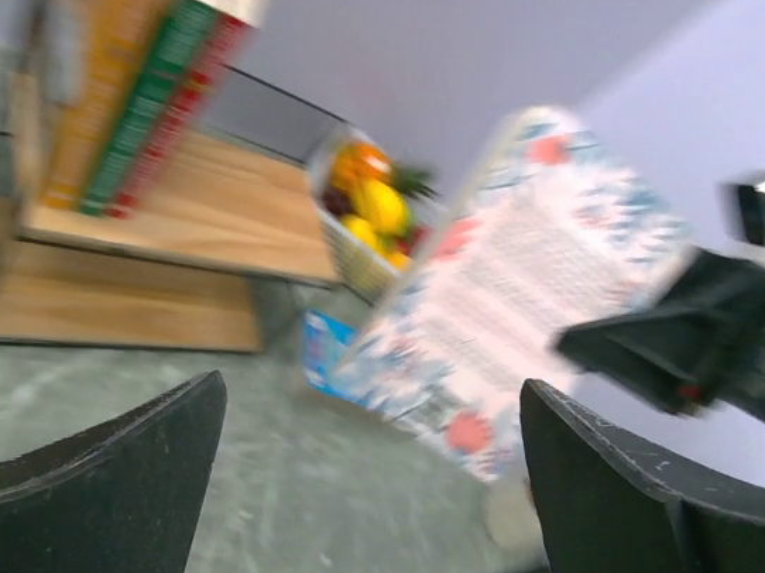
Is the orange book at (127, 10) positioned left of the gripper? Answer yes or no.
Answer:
Yes
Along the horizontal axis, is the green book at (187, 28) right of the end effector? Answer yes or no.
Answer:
No
